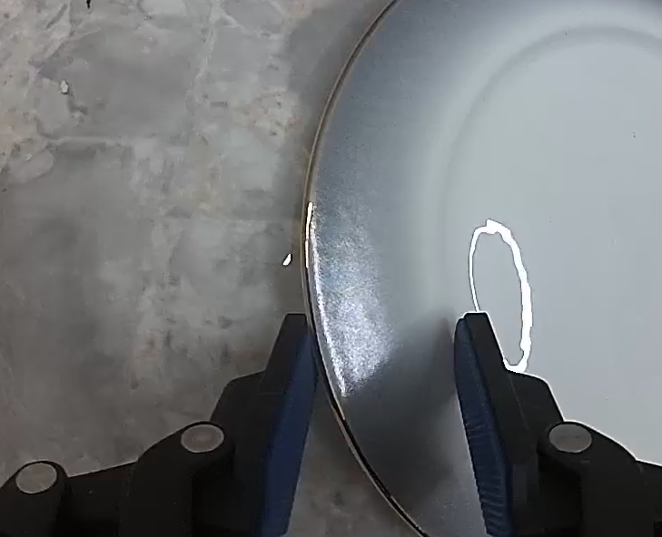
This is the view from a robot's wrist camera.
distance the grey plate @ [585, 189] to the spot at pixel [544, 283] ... 3.3 centimetres
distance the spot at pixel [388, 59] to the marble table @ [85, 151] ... 8.7 centimetres
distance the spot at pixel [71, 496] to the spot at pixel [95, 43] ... 12.3 centimetres
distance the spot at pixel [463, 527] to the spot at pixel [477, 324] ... 6.1 centimetres
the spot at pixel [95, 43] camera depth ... 14.3 centimetres
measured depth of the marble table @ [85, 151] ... 14.1 centimetres
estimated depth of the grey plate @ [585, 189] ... 16.0 centimetres
